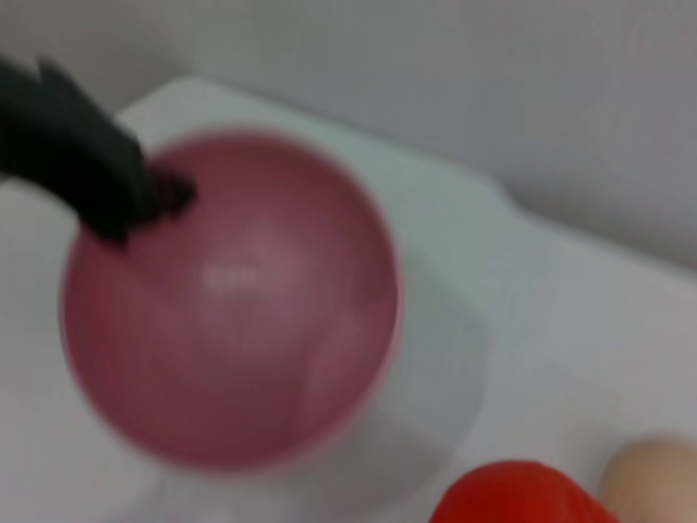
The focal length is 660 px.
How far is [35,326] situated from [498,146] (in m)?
0.340

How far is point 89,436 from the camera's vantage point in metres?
0.375

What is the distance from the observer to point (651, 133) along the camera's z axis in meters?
0.384

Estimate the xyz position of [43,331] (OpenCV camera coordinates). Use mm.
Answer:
(-207, 45, 440)

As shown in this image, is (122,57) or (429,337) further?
(122,57)

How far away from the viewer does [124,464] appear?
358 mm

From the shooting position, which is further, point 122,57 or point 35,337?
point 122,57

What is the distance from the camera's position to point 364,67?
0.507 meters

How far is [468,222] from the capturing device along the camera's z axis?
452 mm

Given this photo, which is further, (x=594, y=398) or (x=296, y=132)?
(x=296, y=132)

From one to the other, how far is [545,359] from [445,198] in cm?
15.2

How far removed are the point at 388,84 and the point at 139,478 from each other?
0.323 metres

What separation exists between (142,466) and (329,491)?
0.105 metres

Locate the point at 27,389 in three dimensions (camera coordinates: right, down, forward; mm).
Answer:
(-200, 77, 407)

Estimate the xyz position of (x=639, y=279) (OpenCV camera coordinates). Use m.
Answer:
(0.169, 0.010, 0.396)

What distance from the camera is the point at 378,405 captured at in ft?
1.183

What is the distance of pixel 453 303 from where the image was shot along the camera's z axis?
0.403 m

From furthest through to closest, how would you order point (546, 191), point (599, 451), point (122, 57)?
point (122, 57) → point (546, 191) → point (599, 451)

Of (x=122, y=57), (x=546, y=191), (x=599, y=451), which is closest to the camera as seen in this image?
(x=599, y=451)

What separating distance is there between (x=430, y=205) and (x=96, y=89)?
0.470 m

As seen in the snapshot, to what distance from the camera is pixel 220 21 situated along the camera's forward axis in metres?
0.588

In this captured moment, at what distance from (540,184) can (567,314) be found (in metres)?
0.118

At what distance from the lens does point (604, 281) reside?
398 millimetres
